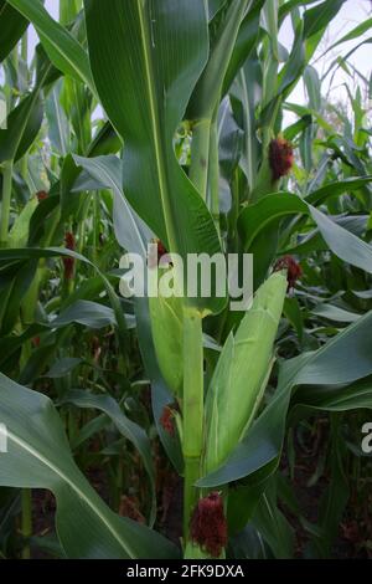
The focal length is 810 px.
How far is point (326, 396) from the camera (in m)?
0.933
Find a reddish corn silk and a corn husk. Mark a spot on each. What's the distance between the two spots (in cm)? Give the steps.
Reddish corn silk: pixel (210, 524), depth ≈ 85.9 cm
Corn husk: pixel (243, 374), depth ≈ 88.4 cm
Difference across the image ≈ 16.0 cm
Depth difference = 88.4 − 85.9 = 2.5 cm
Straight-line distance = √(difference across the image² + depth difference²) = √(16.0² + 2.5²) = 16.2 cm
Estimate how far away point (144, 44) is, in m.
0.802
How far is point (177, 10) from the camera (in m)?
0.798
